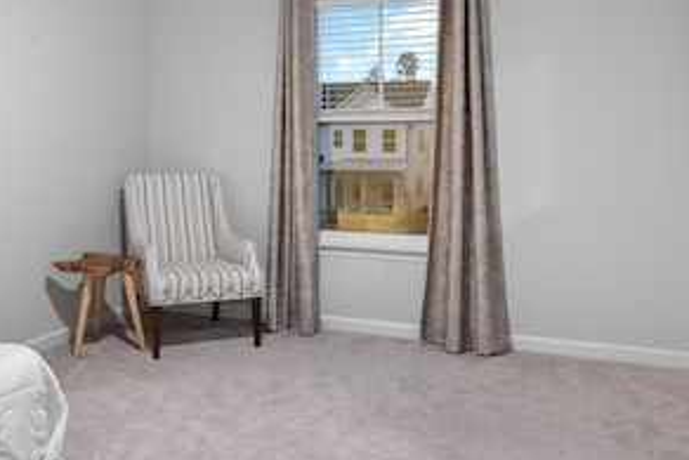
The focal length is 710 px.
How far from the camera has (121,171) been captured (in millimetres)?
4526

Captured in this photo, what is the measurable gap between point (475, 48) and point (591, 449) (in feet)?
7.10

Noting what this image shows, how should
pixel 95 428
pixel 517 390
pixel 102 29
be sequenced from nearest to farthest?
pixel 95 428 → pixel 517 390 → pixel 102 29

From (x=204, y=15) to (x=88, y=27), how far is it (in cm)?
84

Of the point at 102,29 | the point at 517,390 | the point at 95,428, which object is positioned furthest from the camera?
the point at 102,29

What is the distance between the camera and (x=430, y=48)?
172 inches

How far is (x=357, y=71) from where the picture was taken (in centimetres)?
451

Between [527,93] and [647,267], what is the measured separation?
3.73ft

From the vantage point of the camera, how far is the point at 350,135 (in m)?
4.61

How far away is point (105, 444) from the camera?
8.88 ft

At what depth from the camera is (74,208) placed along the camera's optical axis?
4101mm

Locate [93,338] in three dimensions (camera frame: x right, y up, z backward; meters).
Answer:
(-1.51, -0.65, -4.10)

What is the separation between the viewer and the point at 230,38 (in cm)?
460

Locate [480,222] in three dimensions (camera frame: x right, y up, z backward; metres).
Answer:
(0.73, 0.05, -4.10)

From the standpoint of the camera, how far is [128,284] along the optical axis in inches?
153

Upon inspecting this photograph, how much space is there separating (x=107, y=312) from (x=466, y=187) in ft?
7.77

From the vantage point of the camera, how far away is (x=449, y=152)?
4.14 metres

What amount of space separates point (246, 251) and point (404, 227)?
3.45 ft

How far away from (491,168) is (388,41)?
1.04 metres

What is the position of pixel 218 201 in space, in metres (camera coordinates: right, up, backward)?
(-0.83, 0.19, -4.51)

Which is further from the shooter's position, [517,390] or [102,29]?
[102,29]

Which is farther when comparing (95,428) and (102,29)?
(102,29)
